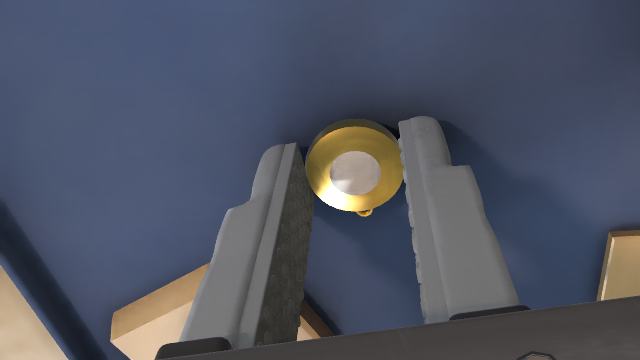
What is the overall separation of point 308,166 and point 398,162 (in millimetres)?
25

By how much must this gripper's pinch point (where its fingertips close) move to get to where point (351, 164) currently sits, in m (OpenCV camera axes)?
(-0.001, 0.001, -0.006)

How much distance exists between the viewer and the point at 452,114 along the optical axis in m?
0.15

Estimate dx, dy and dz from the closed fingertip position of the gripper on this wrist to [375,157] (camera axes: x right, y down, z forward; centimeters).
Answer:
(0.5, -0.1, -0.7)

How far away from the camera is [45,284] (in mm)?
190

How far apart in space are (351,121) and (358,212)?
0.096 feet

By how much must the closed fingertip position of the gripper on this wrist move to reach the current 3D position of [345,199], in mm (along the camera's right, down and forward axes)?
(-3, 11, 0)

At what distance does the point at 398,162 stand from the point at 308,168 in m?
0.03

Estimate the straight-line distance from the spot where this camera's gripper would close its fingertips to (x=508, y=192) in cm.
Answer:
4.8

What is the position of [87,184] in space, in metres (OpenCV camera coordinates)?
(-0.073, 0.001, 0.169)

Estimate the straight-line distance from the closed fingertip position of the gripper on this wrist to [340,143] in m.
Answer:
0.01

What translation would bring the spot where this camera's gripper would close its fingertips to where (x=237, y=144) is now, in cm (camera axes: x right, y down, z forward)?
(-3.4, -0.5, 0.6)

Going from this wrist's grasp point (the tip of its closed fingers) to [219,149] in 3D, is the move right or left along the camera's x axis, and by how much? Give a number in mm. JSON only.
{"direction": "left", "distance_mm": 39}

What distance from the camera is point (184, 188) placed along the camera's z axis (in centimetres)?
16.7

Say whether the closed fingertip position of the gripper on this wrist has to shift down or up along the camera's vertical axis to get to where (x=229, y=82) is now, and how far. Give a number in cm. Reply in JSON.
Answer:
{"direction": "up", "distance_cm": 2.2}

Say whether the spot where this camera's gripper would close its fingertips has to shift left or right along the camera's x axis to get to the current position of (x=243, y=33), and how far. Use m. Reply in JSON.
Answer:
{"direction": "left", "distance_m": 0.030}

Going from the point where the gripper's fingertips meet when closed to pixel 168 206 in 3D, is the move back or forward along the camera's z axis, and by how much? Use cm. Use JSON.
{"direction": "forward", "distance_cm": 1.9}

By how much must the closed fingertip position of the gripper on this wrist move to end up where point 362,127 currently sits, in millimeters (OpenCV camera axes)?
(1, -9, -10)

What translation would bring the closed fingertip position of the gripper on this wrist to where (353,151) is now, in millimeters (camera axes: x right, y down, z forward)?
(-1, -3, -8)

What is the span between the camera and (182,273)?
0.19 metres
